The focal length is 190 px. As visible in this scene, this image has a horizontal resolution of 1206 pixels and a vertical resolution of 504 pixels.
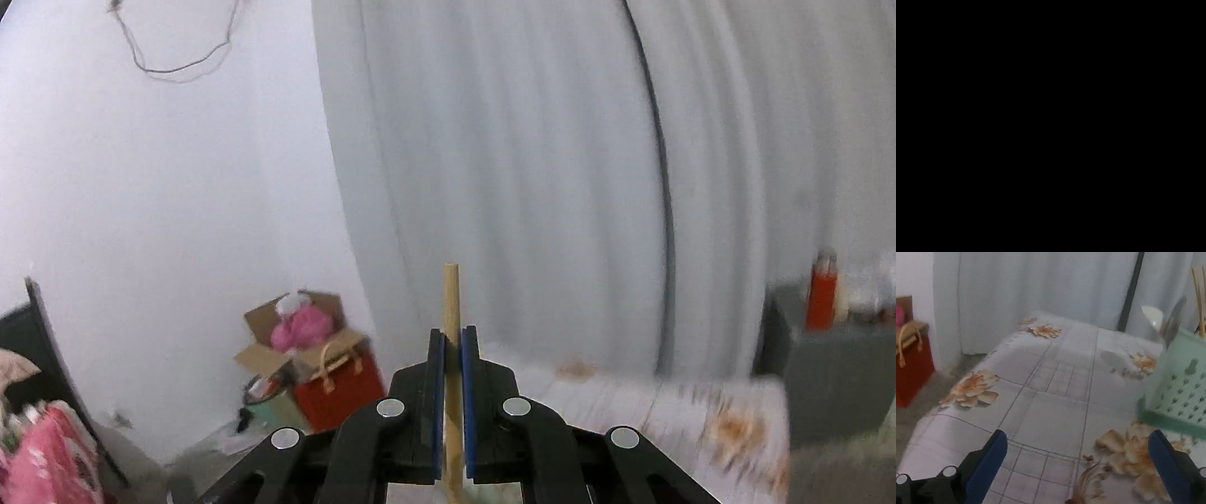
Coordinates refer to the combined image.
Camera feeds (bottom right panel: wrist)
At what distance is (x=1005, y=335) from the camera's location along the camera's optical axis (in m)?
1.071

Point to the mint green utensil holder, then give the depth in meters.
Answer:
(1202, 397), 0.192 meters

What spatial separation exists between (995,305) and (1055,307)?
1.102 feet

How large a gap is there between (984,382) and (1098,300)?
0.794 m

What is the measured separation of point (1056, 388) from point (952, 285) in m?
0.990

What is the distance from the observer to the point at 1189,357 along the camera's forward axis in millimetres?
177

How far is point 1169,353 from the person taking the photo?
0.631 feet

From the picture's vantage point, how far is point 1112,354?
1.368ft

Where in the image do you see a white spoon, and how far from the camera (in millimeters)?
(1153,317), 215 millimeters

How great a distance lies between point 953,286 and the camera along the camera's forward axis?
905mm

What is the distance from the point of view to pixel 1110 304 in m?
0.886

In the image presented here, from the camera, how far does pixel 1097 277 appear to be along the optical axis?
2.677 feet

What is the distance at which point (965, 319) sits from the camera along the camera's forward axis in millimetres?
1055

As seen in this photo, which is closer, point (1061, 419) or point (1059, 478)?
point (1059, 478)

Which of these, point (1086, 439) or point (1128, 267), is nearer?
point (1086, 439)

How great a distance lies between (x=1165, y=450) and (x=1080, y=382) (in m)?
0.235

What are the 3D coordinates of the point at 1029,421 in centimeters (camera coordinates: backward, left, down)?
(-22.9, 2.7, 5.2)

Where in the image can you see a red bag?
(905,372)

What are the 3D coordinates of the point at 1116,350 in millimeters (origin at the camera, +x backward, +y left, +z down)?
(-439, -156, -69)

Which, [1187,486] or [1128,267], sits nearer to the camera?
[1187,486]

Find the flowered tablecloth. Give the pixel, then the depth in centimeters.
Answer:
(1044, 391), 27.8 centimeters
